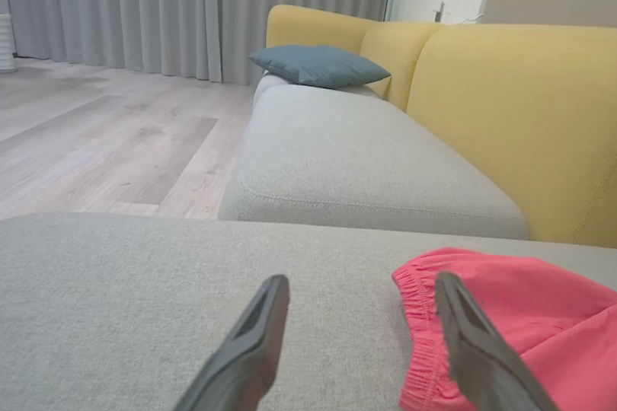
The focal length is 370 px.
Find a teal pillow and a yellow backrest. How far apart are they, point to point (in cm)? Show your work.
Teal pillow: pixel (324, 66), depth ≈ 156.8 cm
Yellow backrest: pixel (605, 117), depth ≈ 61.0 cm
Offset across the image ≈ 79.4 cm
Depth offset = 156.8 - 61.0 = 95.8 cm
Straight-line distance = √(offset across the image² + depth offset²) = √(79.4² + 95.8²) = 124.4 cm
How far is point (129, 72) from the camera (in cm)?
308.4
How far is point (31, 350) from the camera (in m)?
0.226
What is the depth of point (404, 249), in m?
0.416
